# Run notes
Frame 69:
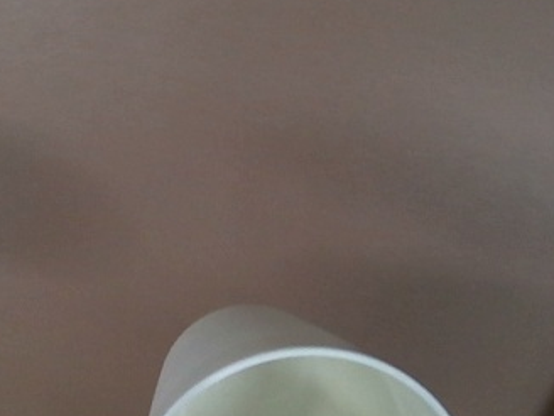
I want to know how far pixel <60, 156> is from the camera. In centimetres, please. Pixel <60, 156> sits about 35.5 cm away.
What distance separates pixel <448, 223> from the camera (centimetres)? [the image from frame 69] Somewhere near 38.9 cm.
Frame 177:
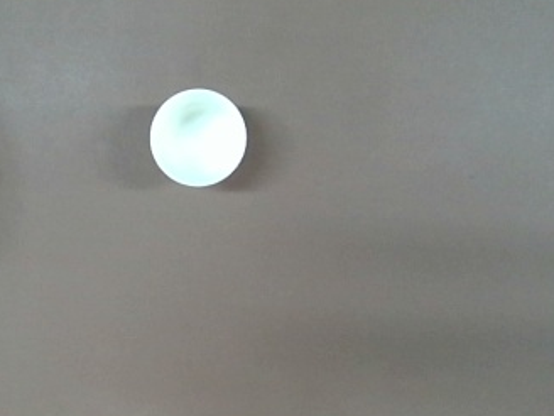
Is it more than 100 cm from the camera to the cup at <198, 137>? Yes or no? No
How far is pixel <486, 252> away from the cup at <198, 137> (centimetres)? About 29.5 cm.
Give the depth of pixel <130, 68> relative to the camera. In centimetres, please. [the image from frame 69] I'd say 35.1 cm.
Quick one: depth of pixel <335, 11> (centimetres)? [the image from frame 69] Somewhere near 35.7 cm.
